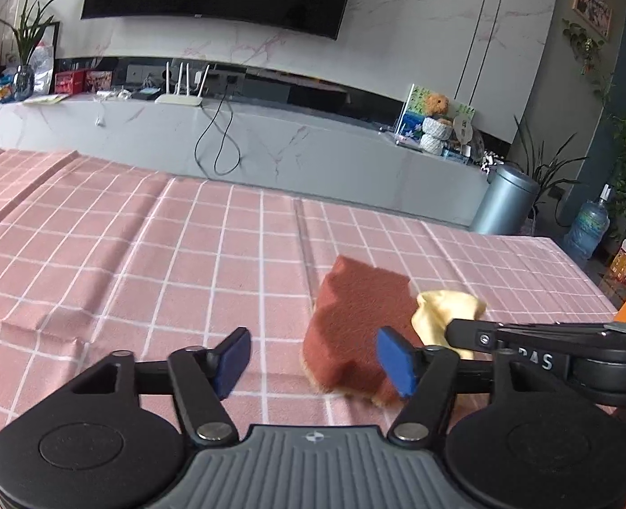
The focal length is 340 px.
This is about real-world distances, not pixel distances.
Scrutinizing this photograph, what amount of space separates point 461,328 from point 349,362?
0.228 ft

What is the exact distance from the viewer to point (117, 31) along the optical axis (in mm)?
1123

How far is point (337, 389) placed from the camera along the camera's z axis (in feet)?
0.625

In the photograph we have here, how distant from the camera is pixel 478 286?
13.96 inches

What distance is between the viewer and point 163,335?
20.4cm

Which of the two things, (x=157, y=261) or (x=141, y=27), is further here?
(x=141, y=27)

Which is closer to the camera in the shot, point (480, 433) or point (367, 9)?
point (480, 433)

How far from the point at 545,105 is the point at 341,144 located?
140.8cm

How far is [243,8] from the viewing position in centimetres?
110.3

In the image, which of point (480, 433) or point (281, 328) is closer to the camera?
point (480, 433)

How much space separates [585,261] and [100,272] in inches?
106.75

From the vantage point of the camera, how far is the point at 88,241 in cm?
25.7

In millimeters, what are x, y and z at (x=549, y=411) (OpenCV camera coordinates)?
(54, 36, 56)

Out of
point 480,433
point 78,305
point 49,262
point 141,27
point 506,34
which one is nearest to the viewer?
point 480,433

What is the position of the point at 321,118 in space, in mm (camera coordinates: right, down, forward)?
(37, -617, 1436)

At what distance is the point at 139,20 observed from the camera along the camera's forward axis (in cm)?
111.6

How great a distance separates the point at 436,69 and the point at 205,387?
5.803ft

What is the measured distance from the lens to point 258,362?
0.681ft

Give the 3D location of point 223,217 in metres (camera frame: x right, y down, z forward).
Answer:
(-0.095, -0.039, 0.347)

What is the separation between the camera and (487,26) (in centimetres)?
127.1

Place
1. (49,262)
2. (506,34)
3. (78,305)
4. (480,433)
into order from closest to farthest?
(480,433)
(78,305)
(49,262)
(506,34)

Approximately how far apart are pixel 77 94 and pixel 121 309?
1.590 metres

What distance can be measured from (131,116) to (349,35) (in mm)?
1023
